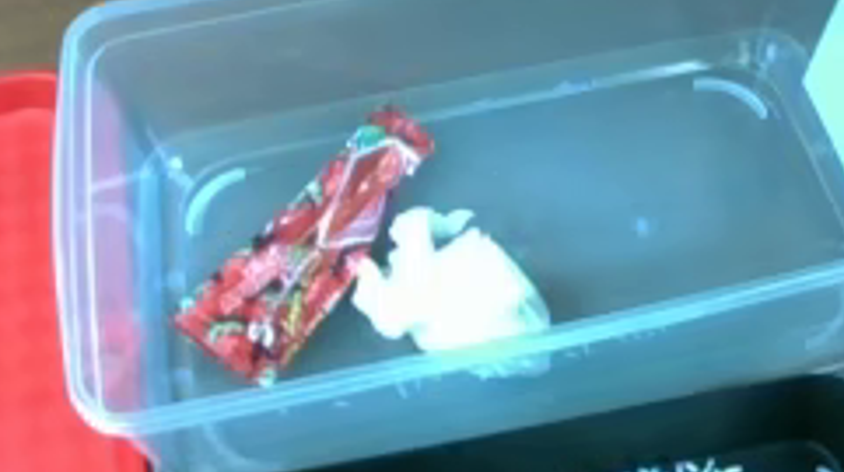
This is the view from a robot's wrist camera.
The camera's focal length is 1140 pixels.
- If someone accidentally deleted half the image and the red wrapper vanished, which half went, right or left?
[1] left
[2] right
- 1
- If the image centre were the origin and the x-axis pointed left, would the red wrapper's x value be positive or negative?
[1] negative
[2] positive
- 2
